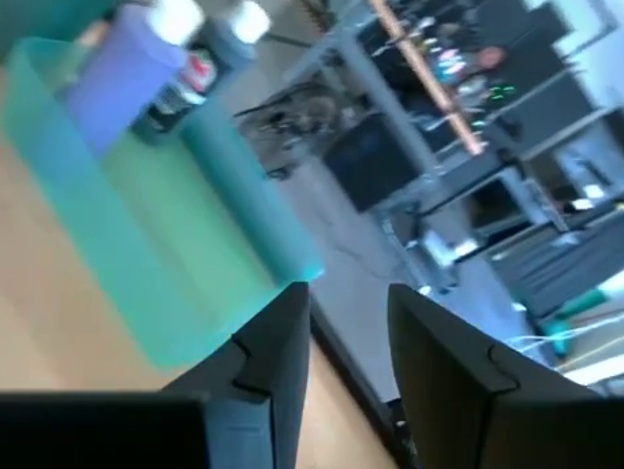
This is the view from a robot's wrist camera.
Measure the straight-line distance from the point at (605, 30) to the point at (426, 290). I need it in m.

2.32 m.

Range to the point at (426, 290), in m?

3.06 m.

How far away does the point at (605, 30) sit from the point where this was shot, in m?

3.20 m.

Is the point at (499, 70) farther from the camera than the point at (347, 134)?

Yep.

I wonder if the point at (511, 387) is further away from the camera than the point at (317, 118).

Nope.

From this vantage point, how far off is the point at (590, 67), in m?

3.65 m.

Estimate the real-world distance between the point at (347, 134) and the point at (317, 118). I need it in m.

0.91 m.

